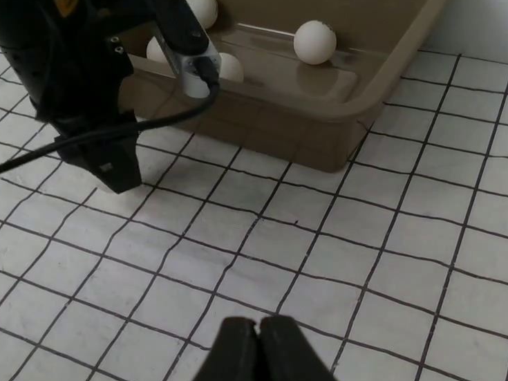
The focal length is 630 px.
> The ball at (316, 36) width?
40 millimeters
